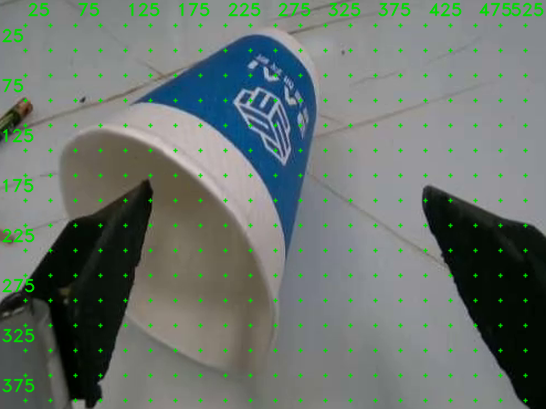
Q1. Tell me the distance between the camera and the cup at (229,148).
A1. 116 millimetres.

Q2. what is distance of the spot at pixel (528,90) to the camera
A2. 231 millimetres.

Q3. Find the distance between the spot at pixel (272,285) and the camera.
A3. 111 millimetres.

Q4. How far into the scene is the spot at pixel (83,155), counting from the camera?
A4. 121 millimetres.

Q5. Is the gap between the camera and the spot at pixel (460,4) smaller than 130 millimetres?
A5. No.

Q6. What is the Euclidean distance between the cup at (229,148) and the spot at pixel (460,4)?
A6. 279 millimetres.

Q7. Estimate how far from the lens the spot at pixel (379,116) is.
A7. 227 millimetres.

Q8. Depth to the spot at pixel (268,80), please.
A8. 153 millimetres.

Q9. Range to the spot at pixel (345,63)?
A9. 267 millimetres.

